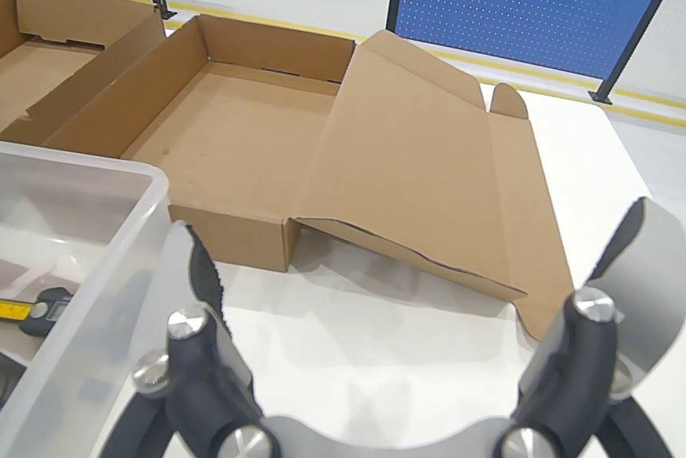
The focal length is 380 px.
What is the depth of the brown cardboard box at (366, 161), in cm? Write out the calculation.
Actual span ≈ 48.1 cm
Edge pixels: (98, 96), (551, 206)
Span in the image = √((551 - 98)² + (206 - 96)²) = 466 px
Distance from the camera = focal length · actual span / span in the image = 380 · 48.1 / 466 = 39.2 cm
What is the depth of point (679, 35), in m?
2.166
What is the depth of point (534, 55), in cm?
241.4
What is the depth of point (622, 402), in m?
0.082
